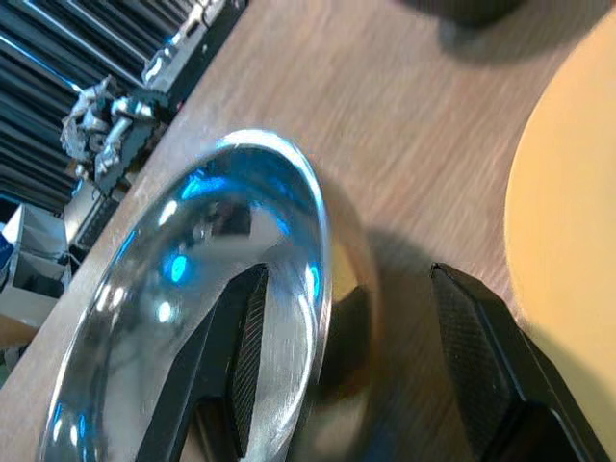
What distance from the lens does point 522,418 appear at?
0.065m

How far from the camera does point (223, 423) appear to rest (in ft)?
0.220

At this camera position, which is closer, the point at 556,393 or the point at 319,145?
the point at 556,393

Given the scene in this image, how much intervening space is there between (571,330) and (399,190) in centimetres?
9.4

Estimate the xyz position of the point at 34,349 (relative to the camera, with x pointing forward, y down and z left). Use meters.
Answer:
(0.504, 0.163, 0.358)

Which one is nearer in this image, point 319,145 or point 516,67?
point 516,67

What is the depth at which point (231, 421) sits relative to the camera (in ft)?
0.222

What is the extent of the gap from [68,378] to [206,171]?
121mm

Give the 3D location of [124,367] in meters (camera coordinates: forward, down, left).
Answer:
(0.186, 0.068, 0.089)

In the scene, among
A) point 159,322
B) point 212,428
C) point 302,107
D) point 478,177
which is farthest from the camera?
point 302,107

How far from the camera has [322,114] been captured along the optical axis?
0.832 ft

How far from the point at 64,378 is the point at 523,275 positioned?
0.664 feet

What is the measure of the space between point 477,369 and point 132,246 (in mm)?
169

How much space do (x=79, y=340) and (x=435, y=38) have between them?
0.240 metres

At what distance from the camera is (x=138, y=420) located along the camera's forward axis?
173mm

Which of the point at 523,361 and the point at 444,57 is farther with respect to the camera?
the point at 444,57

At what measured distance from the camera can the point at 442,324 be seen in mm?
111

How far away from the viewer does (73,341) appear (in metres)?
0.210

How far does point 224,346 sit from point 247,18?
0.525 m

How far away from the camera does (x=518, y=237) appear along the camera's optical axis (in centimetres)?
11.3

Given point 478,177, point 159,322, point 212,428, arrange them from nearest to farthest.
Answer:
point 212,428 → point 478,177 → point 159,322

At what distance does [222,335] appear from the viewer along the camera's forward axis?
76 millimetres

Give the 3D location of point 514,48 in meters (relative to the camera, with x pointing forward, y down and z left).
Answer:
(0.165, -0.075, -0.087)
